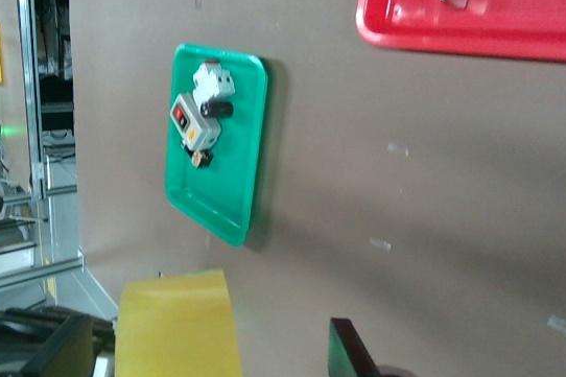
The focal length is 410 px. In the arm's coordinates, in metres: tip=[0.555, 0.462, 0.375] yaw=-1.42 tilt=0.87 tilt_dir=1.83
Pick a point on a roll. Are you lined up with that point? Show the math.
Roll: pixel (179, 351)
Going straight down, the gripper lands at: (233, 318)
Gap right in the picture: about -0.010 m
Gap up in the picture: about -0.011 m
Picture right, in the arm's axes = (cos(yaw), sin(yaw)) = (cos(-1.42), sin(-1.42)) = (0.150, -0.989)
Picture up, in the arm's axes = (-sin(yaw), cos(yaw)) = (0.989, 0.150)
Move = gap right * picture right + gap up * picture up = -0.010 * (0.150, -0.989) + (-0.011) * (0.989, 0.150) = (-0.012, 0.008) m
Goal = tip + move = (0.555, 0.462) + (-0.012, 0.008) = (0.543, 0.470) m
Length of the move = sqrt((-0.012)^2 + 0.008^2) = 0.014 m
Lined up (within 0.02 m)? 0.014 < 0.02, so yes
